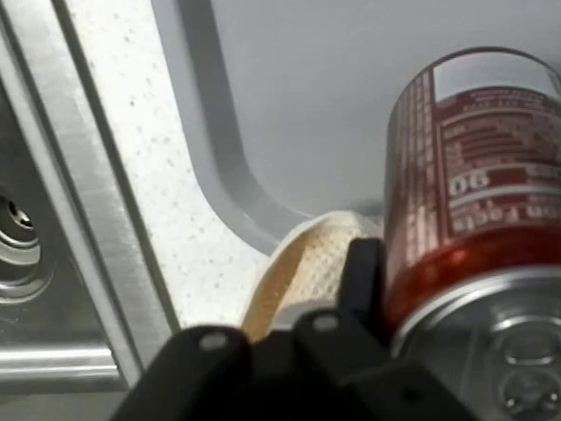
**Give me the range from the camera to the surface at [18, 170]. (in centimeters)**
54.6 cm

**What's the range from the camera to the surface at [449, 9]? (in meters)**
0.275 m

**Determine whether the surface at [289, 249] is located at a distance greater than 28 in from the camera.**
no

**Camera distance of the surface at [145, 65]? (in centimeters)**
32.8 cm

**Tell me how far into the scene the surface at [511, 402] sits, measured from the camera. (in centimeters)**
13.1 cm

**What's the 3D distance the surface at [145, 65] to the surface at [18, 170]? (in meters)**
0.257 m

